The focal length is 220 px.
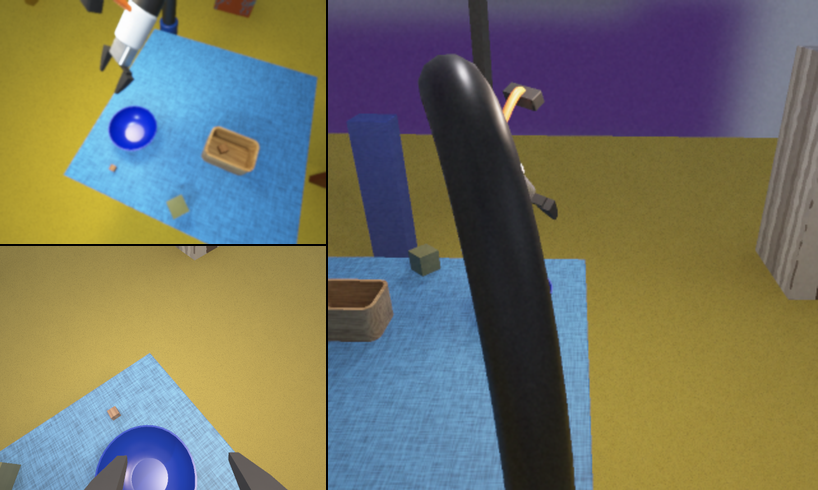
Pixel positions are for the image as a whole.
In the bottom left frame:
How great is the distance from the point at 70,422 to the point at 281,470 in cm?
114.5

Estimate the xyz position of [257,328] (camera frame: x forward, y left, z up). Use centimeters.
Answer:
(158.3, -69.2, 28.7)

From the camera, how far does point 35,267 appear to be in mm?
2194

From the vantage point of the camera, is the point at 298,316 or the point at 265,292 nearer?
the point at 298,316

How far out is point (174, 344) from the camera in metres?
1.587

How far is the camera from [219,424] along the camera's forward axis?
128.2 cm

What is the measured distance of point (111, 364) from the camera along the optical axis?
1554 mm

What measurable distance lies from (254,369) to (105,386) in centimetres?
118.9

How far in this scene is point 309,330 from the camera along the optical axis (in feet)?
5.037

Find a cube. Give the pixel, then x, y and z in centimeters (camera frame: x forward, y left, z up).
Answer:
[114, 413], at (44.7, 10.1, -9.4)

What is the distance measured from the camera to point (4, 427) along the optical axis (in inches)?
55.13

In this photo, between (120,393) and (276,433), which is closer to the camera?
(120,393)

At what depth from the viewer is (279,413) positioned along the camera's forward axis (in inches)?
50.38

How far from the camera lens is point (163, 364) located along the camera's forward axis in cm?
151.4

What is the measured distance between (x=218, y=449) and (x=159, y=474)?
0.121 m

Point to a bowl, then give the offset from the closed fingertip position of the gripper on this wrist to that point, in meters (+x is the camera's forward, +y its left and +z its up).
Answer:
(152, 459), offset (0.229, 0.033, -0.099)

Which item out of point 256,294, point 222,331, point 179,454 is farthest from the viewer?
point 256,294

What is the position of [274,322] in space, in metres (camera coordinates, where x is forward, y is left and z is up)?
(1.595, -0.825, 0.336)

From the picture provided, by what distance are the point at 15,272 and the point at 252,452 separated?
2652 mm
